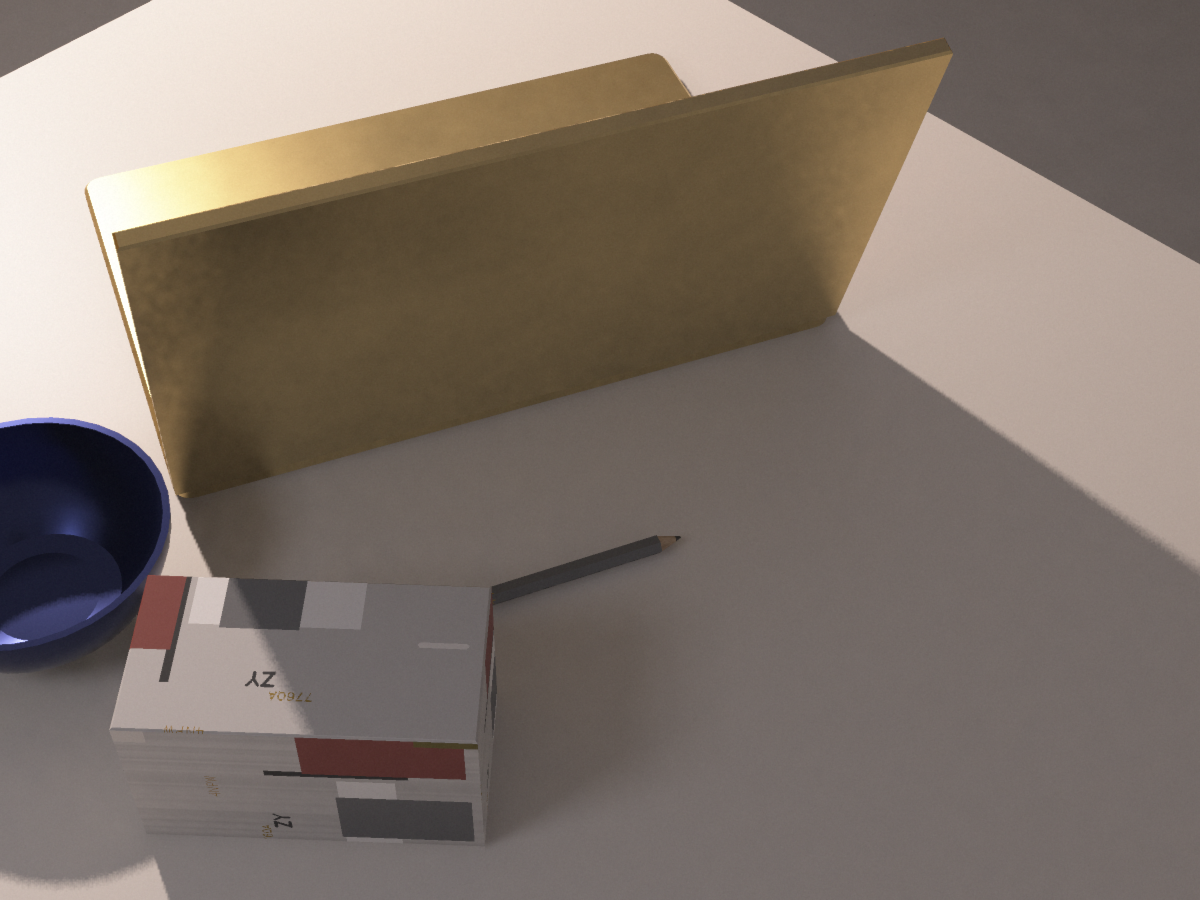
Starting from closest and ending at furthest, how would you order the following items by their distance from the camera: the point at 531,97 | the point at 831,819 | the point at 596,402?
the point at 831,819 < the point at 596,402 < the point at 531,97

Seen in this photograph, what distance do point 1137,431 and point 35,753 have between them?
49.8 cm

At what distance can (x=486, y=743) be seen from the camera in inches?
26.00

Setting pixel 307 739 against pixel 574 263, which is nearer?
pixel 307 739

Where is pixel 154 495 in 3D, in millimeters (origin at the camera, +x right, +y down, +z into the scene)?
(-183, 19, 732)

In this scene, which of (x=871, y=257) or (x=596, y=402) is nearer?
(x=596, y=402)

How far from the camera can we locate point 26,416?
809mm

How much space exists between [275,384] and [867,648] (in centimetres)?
26.5

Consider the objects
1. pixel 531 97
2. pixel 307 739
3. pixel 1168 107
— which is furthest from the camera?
pixel 1168 107

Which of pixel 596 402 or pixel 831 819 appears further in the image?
pixel 596 402

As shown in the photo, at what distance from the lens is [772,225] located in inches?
29.38

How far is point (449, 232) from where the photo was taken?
26.00 inches

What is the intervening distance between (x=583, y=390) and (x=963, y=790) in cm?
25.5

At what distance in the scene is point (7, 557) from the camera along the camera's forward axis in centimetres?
75.1

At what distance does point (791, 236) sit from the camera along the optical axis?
761 mm

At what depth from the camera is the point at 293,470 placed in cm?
78.8

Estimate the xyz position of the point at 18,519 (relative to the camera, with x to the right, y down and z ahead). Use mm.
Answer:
(-247, 30, 756)

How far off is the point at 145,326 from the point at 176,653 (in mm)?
118

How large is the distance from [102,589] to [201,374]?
0.380 feet

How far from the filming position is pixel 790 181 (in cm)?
71.8

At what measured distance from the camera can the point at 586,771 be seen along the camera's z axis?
69.3cm

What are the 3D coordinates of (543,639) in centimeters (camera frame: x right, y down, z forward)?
(-2.3, 7.8, 73.4)

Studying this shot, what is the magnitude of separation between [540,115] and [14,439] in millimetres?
336
